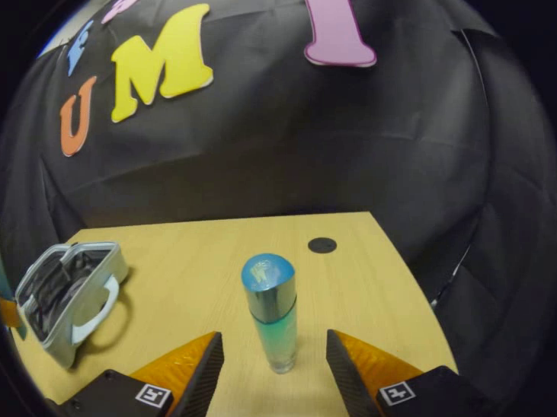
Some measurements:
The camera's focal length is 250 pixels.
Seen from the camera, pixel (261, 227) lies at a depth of 24in.
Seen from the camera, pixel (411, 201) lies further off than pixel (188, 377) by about 22in.
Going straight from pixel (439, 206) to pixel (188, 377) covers 30in.
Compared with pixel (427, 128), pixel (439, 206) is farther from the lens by 3in.
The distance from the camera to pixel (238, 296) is 15in.
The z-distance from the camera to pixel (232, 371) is 10in.
